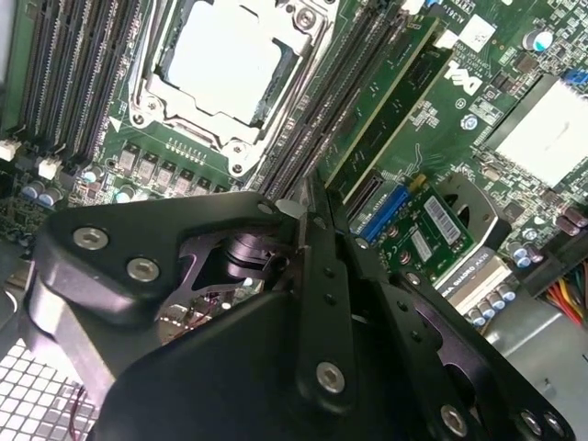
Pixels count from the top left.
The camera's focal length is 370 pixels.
the CPU socket at (231, 64) depth value - 166 mm
pixel (330, 83) distance from lens - 176 mm
pixel (176, 210)-pixel (384, 143) closer to camera - Pixel (176, 210)
